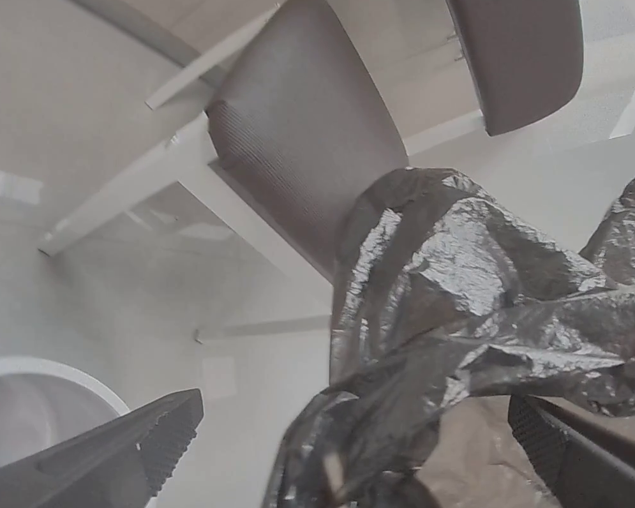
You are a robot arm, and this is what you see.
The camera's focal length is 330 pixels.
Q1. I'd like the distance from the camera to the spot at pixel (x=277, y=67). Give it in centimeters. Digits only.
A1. 23.3

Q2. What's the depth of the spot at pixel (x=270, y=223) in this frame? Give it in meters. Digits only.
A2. 0.279

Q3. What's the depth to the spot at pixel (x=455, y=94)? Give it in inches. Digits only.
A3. 31.8

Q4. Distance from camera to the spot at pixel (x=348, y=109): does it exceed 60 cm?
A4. No

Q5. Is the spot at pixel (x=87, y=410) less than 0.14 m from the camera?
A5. No

